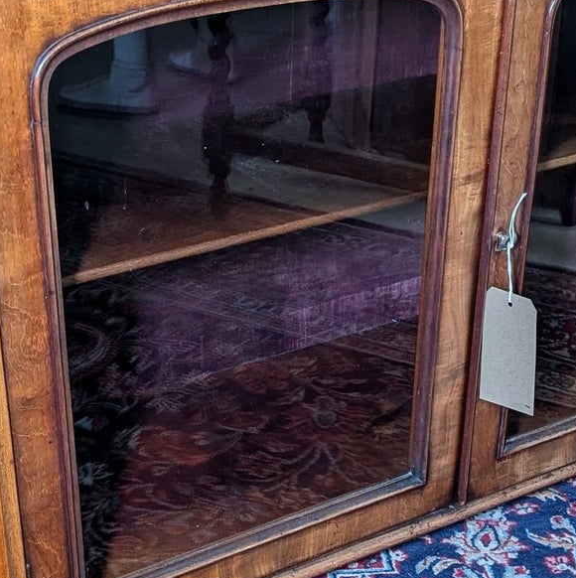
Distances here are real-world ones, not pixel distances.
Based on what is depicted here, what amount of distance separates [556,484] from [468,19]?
660mm

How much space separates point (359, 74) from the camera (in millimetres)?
1087

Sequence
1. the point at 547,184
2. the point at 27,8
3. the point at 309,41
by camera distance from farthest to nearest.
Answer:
the point at 547,184 > the point at 309,41 > the point at 27,8

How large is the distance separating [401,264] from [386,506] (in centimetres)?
28

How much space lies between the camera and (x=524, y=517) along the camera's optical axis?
4.80 ft

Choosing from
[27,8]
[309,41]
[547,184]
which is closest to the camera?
[27,8]

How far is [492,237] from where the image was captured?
1.17 metres

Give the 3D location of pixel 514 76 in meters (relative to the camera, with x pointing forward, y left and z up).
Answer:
(1.09, -0.22, 0.21)

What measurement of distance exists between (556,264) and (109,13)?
0.67 metres

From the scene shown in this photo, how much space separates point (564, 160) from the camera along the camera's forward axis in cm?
125

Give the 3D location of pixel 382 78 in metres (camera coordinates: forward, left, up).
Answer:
(1.09, -0.09, 0.21)

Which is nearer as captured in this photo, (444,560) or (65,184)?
(65,184)

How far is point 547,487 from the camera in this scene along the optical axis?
56.2 inches

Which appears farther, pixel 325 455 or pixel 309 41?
pixel 325 455

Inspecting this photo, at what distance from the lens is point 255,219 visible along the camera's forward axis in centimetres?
114

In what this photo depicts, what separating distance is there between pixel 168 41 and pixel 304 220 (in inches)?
10.9

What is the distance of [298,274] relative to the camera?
4.13ft

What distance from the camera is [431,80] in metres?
1.08

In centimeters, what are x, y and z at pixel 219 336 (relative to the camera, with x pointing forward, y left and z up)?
(131, 8, -5)

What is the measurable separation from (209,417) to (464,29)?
540 mm

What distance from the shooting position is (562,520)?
146cm

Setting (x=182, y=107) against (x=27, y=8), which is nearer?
(x=27, y=8)

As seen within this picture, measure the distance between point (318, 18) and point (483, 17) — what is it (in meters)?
0.16
